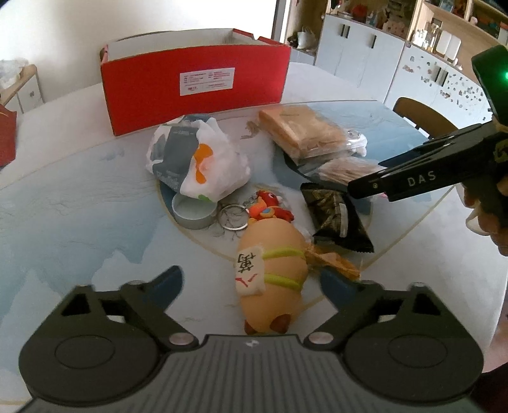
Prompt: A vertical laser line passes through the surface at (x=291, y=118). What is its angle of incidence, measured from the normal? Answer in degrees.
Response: 4

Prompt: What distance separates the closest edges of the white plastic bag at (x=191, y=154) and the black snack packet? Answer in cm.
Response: 5.0

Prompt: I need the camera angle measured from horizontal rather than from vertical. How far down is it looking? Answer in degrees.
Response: 49

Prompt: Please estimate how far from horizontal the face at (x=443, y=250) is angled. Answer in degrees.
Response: 0

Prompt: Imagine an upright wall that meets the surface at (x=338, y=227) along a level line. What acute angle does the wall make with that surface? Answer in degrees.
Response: 69

